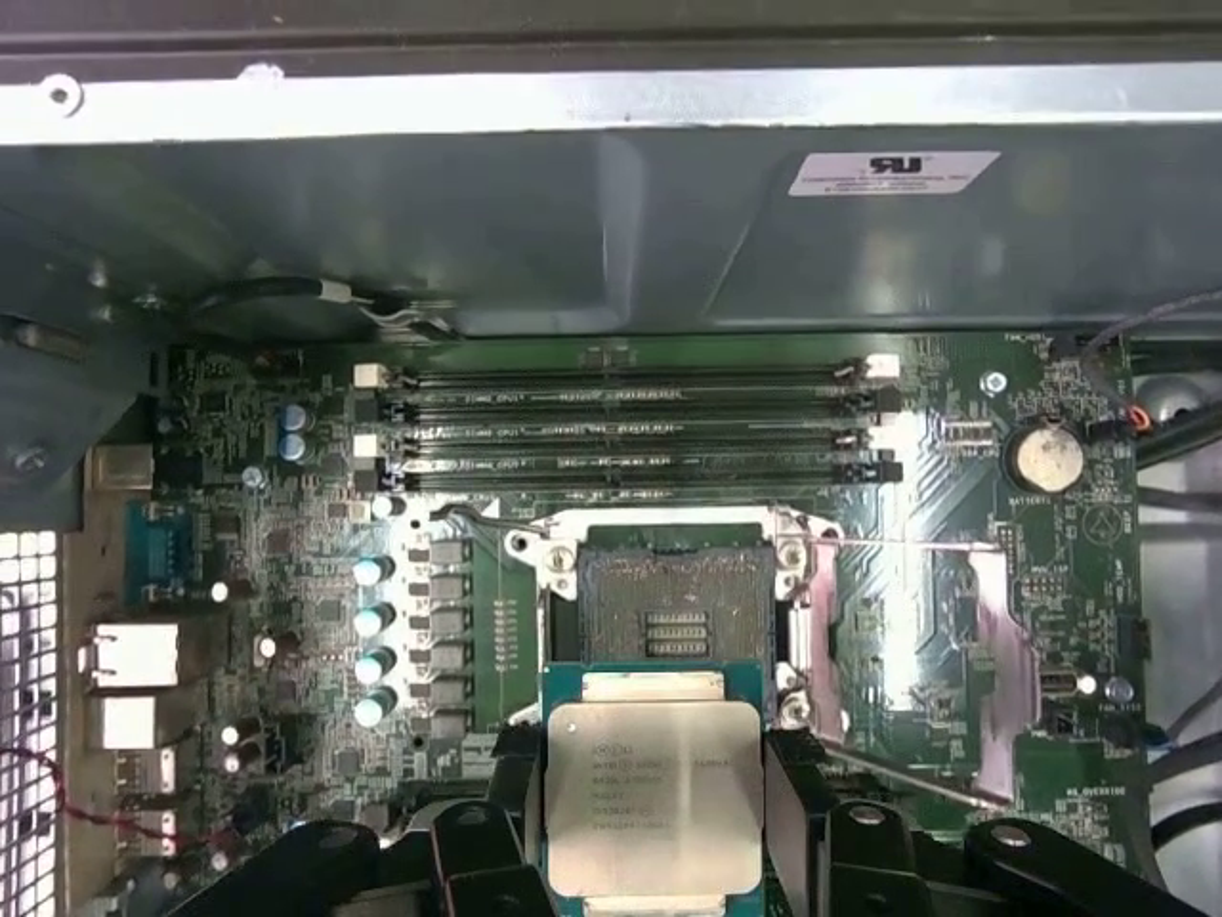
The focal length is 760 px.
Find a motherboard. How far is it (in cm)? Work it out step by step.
Location: (888, 520)
Edge pixels: (125, 619), (1138, 592)
Span in the image = √((1138 − 125)² + (619 − 592)²) = 1013 px
Physical span ≈ 29.9 cm
Depth = focal length × physical span ÷ span in the image = 760 × 29.9 ÷ 1013 = 22.4 cm
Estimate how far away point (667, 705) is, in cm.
14.7
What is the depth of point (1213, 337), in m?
0.247
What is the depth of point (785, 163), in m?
0.120
